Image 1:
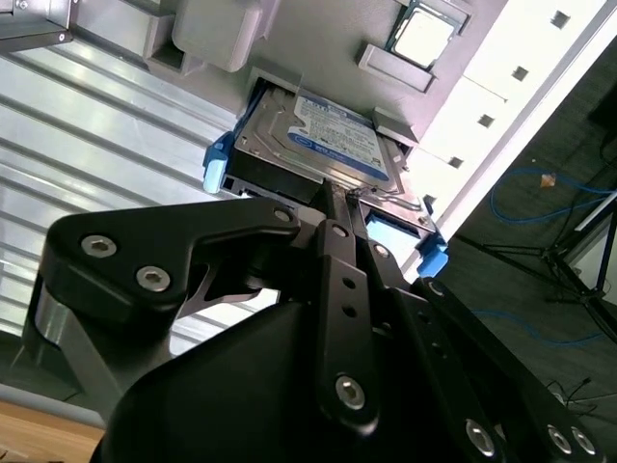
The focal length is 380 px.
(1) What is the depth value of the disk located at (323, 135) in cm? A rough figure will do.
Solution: 21
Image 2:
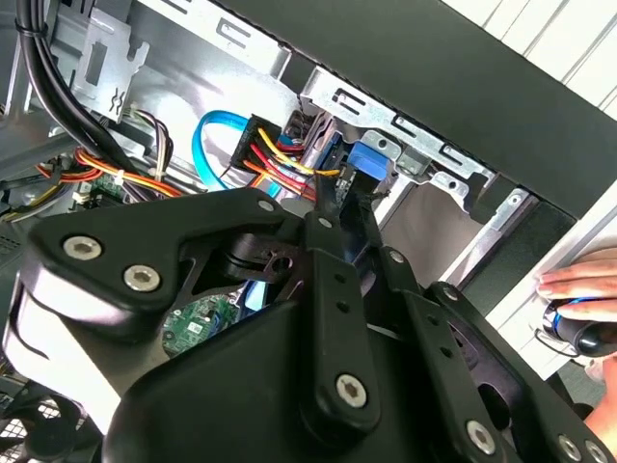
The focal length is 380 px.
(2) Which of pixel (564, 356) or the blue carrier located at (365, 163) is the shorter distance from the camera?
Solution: blue carrier located at (365, 163)
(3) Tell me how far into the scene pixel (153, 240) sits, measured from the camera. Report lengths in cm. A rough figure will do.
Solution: 8
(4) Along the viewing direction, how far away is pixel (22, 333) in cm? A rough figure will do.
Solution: 8
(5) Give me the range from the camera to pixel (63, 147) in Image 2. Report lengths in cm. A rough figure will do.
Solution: 26
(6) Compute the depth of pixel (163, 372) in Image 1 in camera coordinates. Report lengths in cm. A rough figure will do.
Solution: 6
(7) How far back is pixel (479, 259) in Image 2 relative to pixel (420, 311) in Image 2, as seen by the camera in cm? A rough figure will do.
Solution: 7
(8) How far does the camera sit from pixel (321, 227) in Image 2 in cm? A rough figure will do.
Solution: 12
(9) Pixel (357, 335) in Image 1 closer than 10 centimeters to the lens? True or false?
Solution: True.
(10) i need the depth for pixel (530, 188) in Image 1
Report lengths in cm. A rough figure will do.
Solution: 119
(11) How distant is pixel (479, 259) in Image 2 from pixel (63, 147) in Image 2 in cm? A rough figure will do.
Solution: 27
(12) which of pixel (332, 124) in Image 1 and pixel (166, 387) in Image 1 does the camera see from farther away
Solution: pixel (332, 124) in Image 1
